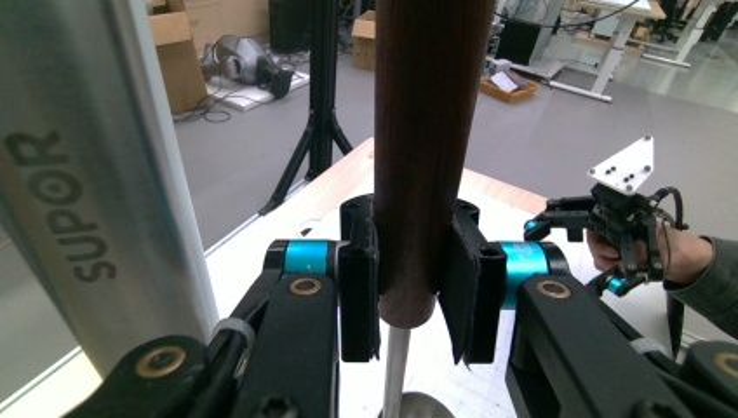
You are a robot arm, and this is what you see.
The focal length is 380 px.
Query: does the spot at (369, 122) sit closer to the lens than the spot at (434, 391) does
Answer yes or no.
Result: No.
Query: does the spot at (239, 333) sit closer to the lens than the spot at (348, 25) does
Answer yes or no.
Result: Yes.
Query: does the spot at (261, 230) sit closer to the lens than the spot at (155, 96) does
Answer yes or no.
Result: No.
